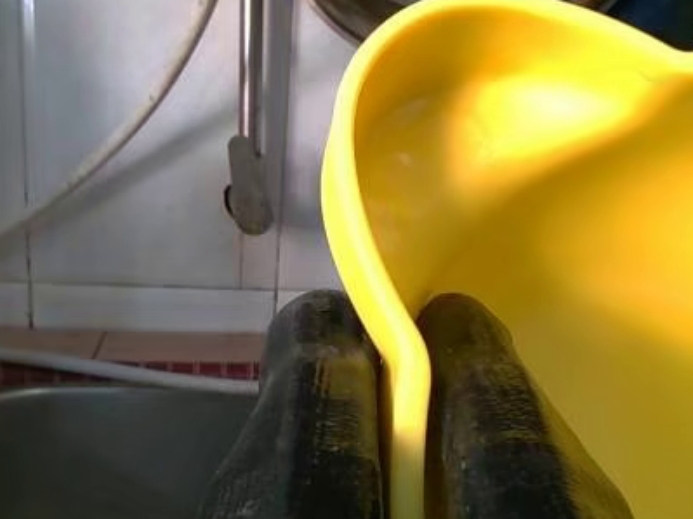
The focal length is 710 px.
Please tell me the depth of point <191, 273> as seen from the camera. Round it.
0.54 meters.
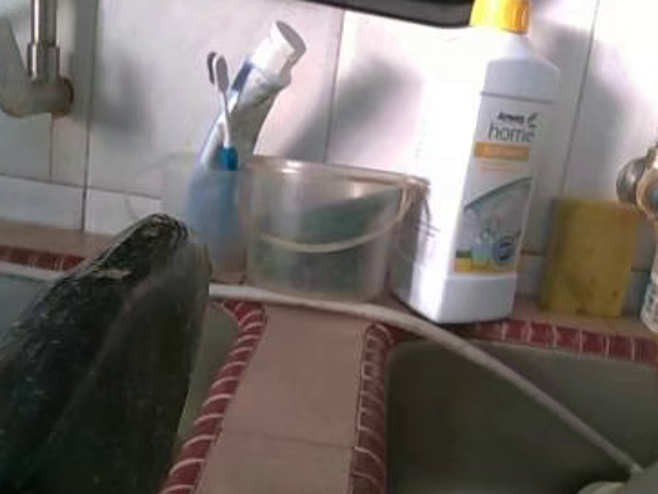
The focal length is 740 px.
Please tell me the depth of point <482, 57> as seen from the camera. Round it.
0.46 meters.
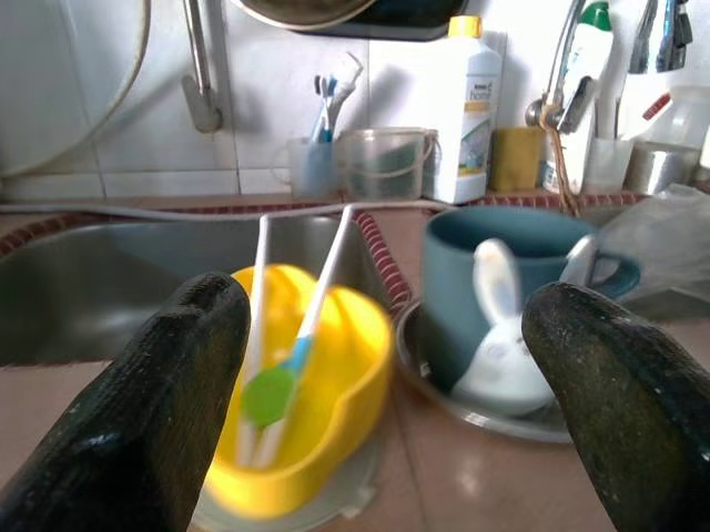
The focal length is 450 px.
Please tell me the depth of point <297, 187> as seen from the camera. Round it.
0.60 meters.
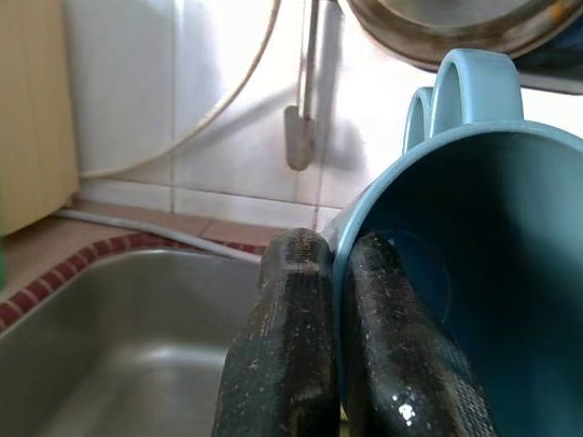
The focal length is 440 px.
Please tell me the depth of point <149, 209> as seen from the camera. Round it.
0.56 meters.
